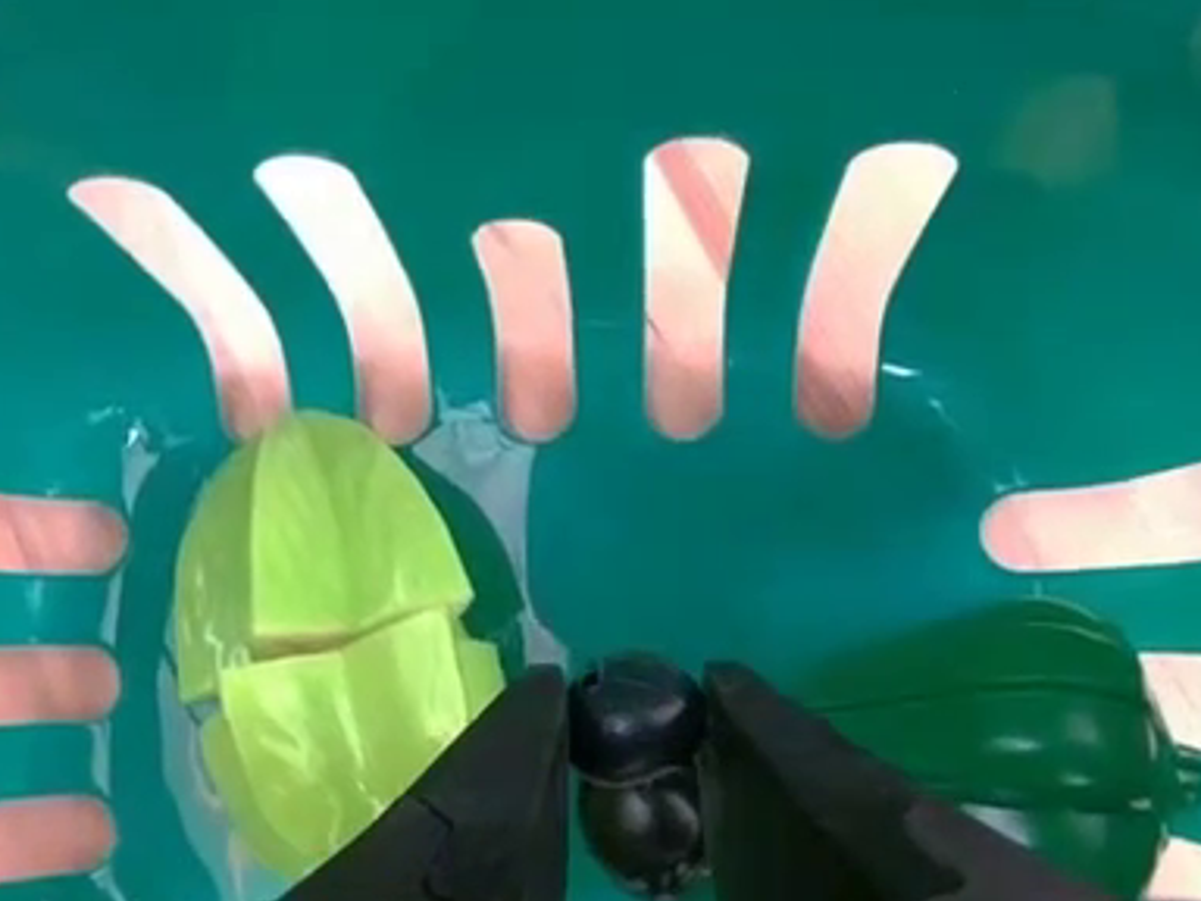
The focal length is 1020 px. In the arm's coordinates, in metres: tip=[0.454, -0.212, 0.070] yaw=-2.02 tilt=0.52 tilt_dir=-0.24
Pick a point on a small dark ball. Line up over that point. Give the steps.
Small dark ball: at (636, 699)
Going straight down, the gripper lands at: (647, 706)
Error right in the image ≈ 0.000 m
Error up in the image ≈ 0.001 m
Image right, in the arm's axes = (cos(yaw), sin(yaw)) = (cos(-2.02), sin(-2.02)) = (-0.434, -0.901)
Image up, in the arm's axes = (-sin(yaw), cos(yaw)) = (0.901, -0.434)
Move = error right * image right + error up * image up = 0.000 * (-0.434, -0.901) + 0.001 * (0.901, -0.434) = (0.001, 0.000) m
New position = tip + move = (0.454, -0.212) + (0.001, 0.000) = (0.455, -0.212) m
Distance to move = sqrt(0.001^2 + 0.000^2) = 0.001 m
Lined up before the move (within 0.02 m)? 0.001 < 0.02, so yes
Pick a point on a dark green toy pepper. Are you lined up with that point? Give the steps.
Dark green toy pepper: at (999, 702)
Going straight down, the gripper lands at: (647, 706)
Error right in the image ≈ 0.047 m
Error up in the image ≈ 0.000 m
Image right, in the arm's axes = (cos(yaw), sin(yaw)) = (cos(-2.02), sin(-2.02)) = (-0.434, -0.901)
Image up, in the arm's axes = (-sin(yaw), cos(yaw)) = (0.901, -0.434)
Move = error right * image right + error up * image up = 0.047 * (-0.434, -0.901) + 0.000 * (0.901, -0.434) = (-0.020, -0.042) m
New position = tip + move = (0.454, -0.212) + (-0.020, -0.042) = (0.434, -0.254) m
Distance to move = sqrt((-0.020)^2 + (-0.042)^2) = 0.047 m
Lined up (within 0.02 m)? 0.047 >= 0.02, so no
